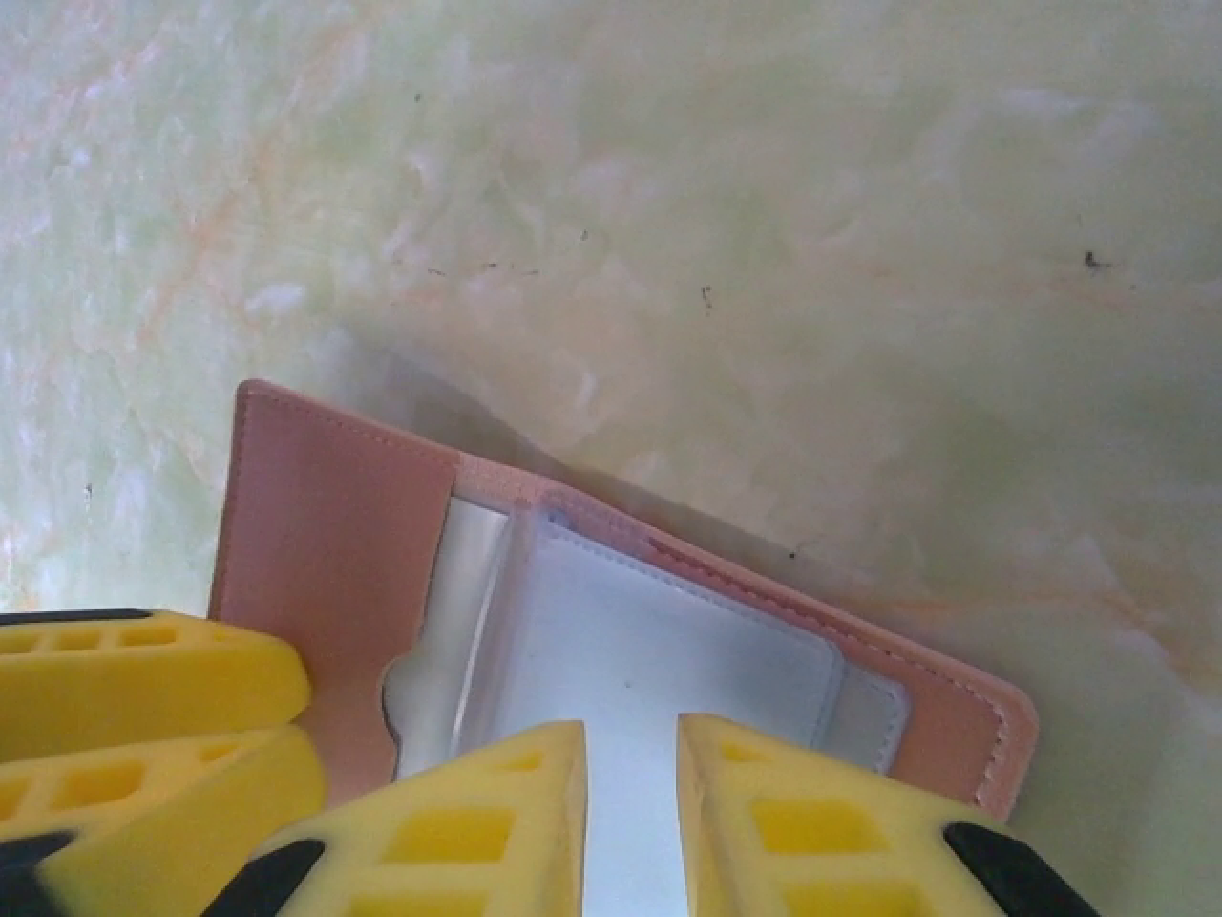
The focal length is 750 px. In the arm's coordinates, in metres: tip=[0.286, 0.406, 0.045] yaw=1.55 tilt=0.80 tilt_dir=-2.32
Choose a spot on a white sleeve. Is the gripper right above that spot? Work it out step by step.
White sleeve: at (650, 650)
Going straight down, the gripper lands at: (724, 708)
Offset right in the image ≈ -0.013 m
Offset up in the image ≈ 0.007 m
Image right, in the arm's axes = (cos(yaw), sin(yaw)) = (cos(1.55), sin(1.55)) = (0.021, 1.000)
Image up, in the arm's axes = (-sin(yaw), cos(yaw)) = (-1.000, 0.021)
Move = offset right · image right + offset up · image up = -0.013 · (0.021, 1.000) + 0.007 · (-1.000, 0.021) = (-0.007, -0.013) m
Goal = tip + move = (0.286, 0.406) + (-0.007, -0.013) = (0.279, 0.393) m
Distance to move = √((-0.007)² + (-0.013)²) = 0.015 m
Lined up (within 0.02 m)? 0.015 < 0.02, so yes
